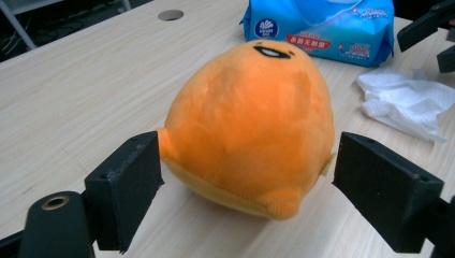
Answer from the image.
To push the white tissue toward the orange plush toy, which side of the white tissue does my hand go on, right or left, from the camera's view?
right
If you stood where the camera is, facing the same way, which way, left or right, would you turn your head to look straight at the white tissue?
right
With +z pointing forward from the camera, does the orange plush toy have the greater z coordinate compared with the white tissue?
no
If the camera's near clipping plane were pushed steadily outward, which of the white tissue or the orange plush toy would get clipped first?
the orange plush toy
